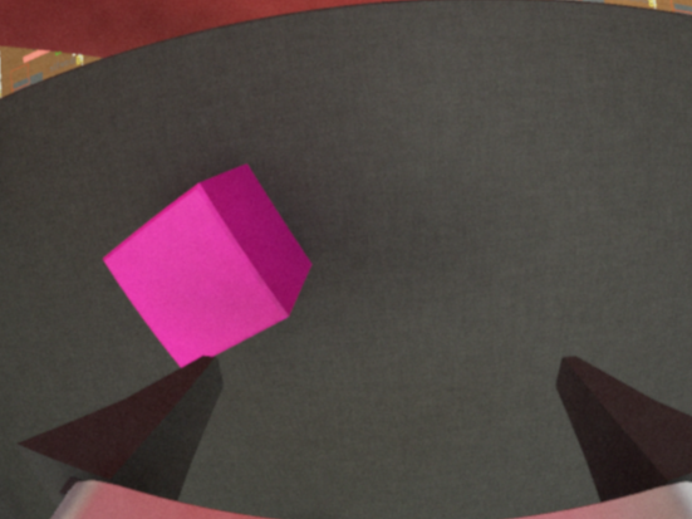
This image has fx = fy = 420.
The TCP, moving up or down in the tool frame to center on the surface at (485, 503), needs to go twenty-one centimetres down.
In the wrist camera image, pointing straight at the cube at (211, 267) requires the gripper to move up.
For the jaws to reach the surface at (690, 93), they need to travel eighteen centimetres right, ten centimetres up and eleven centimetres forward.
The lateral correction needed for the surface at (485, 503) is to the right.
